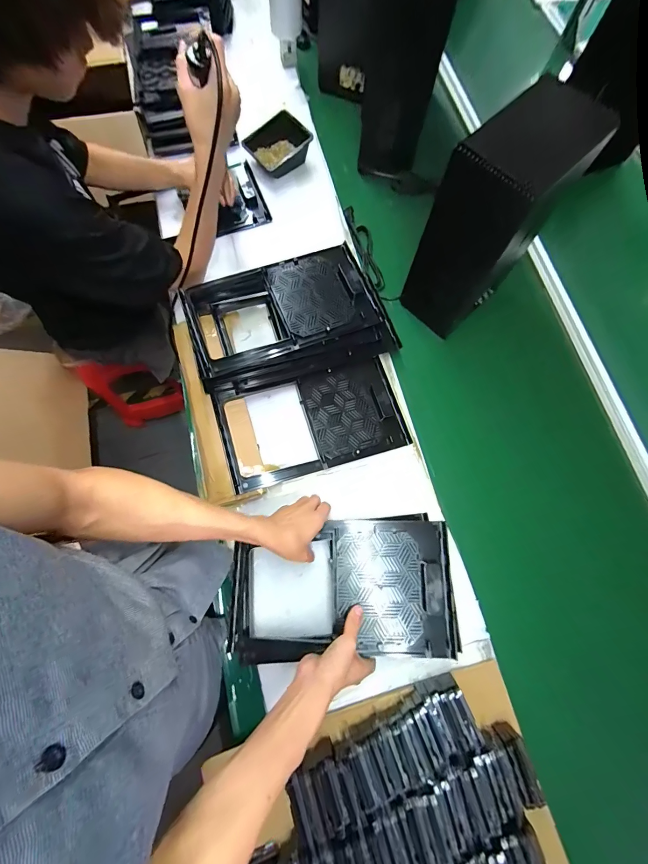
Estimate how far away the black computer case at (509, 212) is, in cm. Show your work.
Edge pixels: (576, 89), (408, 311)
True size ≈ 49.5 cm
Size in pixels = √((576 − 408)² + (311 − 89)²) = 278 px
Focal length ≈ 350 px
Distance = focal length × true size / size in pixels = 350 × 49.5 / 278 = 62.3 cm
